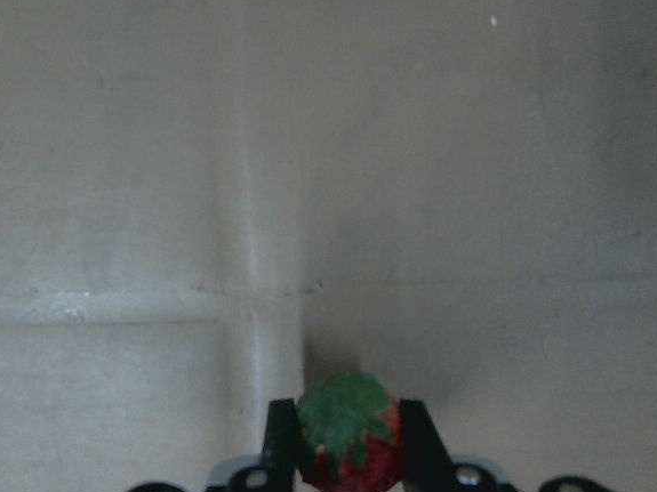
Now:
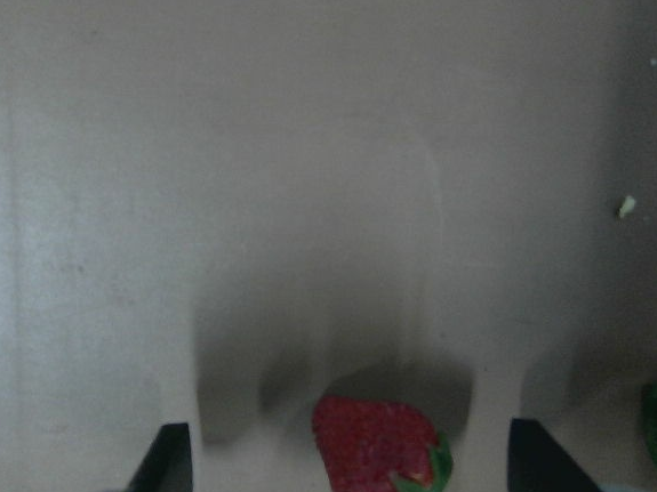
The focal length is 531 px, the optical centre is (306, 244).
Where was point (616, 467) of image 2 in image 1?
out of view
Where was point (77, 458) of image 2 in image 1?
out of view
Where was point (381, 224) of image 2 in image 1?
out of view
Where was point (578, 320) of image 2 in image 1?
out of view
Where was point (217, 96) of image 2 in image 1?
out of view
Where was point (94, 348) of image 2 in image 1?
out of view
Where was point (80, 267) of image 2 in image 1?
out of view
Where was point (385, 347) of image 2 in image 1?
out of view
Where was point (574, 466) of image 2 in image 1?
on the gripper
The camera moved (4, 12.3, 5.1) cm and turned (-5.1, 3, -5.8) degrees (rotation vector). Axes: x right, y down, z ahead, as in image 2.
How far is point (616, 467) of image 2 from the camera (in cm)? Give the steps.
Match in image 1: out of view, so can't triangulate
Depth ≈ 16.2 cm
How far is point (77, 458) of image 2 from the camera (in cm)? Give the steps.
Match in image 1: out of view, so can't triangulate
Depth ≈ 15.4 cm
